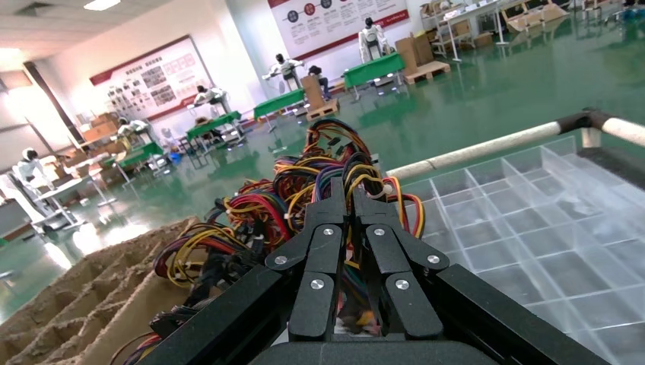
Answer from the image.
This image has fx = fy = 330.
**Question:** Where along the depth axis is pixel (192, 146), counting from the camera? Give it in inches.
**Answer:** 311.4 inches

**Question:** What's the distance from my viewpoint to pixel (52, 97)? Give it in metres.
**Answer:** 7.839 metres

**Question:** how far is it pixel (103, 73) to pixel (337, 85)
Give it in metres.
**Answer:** 5.470 metres

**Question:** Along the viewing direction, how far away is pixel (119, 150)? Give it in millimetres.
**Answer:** 8027 millimetres

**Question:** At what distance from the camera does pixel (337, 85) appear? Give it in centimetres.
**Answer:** 781.5 centimetres

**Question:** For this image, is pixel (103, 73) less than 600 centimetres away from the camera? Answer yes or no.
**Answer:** no

